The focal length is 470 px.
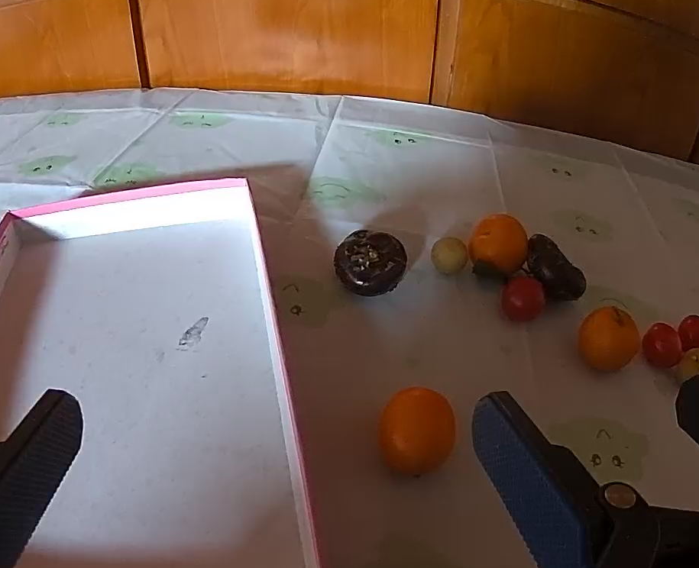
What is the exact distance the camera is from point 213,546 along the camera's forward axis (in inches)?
6.56

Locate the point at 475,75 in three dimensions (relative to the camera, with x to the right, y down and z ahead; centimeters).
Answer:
(15.5, -23.8, 49.8)

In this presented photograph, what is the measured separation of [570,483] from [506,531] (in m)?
0.135

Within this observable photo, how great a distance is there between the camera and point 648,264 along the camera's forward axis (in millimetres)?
341

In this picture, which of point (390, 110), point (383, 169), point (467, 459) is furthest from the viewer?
point (390, 110)

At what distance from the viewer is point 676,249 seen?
36.1 centimetres

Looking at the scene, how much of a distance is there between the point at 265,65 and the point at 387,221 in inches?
12.06

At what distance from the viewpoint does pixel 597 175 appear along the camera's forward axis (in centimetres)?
43.8

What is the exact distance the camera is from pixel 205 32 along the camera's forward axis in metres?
0.490

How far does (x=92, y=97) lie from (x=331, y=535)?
0.575m

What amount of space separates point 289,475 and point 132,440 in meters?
0.076

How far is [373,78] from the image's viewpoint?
0.516 meters

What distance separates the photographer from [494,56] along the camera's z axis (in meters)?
0.478

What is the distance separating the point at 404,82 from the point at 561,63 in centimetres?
19.4

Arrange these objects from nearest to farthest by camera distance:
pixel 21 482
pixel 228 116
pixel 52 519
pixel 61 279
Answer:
pixel 21 482 → pixel 52 519 → pixel 61 279 → pixel 228 116

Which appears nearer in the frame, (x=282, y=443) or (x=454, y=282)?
(x=282, y=443)

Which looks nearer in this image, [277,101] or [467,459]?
[467,459]

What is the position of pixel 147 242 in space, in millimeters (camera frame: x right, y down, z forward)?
(-138, -28, 300)

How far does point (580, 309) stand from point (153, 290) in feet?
0.921

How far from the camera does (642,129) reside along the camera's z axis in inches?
19.68

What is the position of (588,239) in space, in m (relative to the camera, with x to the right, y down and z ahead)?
(0.202, -0.034, 0.356)

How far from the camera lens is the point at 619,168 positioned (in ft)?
1.496

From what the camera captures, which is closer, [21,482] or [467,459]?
[21,482]
